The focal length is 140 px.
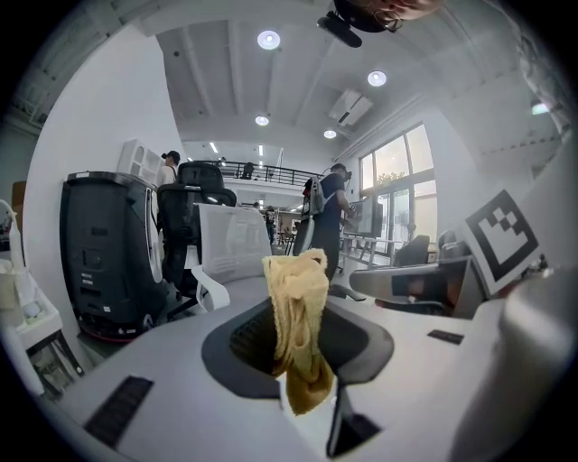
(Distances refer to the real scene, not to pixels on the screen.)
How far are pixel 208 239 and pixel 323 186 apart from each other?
3.681 ft

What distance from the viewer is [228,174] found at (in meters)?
5.497

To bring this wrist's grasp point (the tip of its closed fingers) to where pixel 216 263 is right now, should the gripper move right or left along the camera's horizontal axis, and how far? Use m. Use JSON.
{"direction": "left", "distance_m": 0.382}

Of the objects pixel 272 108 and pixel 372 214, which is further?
pixel 272 108

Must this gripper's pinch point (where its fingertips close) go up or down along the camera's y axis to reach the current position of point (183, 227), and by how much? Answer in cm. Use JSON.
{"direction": "up", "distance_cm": 6.1}

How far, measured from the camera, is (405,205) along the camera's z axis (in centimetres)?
360.1

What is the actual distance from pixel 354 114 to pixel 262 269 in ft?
18.598

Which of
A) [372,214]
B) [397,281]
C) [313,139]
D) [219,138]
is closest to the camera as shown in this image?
[397,281]

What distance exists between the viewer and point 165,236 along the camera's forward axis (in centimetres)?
71.4

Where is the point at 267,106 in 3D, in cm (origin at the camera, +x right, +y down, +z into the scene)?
(-95.1, -493.9, 432.6)

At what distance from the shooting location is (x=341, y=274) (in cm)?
244.7

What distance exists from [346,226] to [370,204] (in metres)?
0.708

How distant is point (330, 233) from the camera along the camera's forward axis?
1.259m

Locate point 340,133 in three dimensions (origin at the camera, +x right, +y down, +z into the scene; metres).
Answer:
(2.041, -4.055, 4.885)

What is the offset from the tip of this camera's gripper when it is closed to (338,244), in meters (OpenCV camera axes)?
(0.449, 0.095, 1.182)

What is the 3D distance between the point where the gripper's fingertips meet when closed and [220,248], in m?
0.671

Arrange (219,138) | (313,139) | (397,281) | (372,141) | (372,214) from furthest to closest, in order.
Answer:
(313,139)
(219,138)
(372,141)
(372,214)
(397,281)

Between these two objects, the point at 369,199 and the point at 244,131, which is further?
the point at 244,131

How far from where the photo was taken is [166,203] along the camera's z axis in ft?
2.129

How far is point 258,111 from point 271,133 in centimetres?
112.0

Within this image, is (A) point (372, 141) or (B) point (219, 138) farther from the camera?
(B) point (219, 138)

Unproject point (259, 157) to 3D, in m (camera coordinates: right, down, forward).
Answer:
(-1.661, -3.741, 6.546)

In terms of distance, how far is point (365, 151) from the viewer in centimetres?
488.5

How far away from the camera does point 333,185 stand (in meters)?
1.278

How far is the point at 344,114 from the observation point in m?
3.437

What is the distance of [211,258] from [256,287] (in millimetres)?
282

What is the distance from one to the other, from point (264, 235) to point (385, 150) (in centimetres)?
585.7
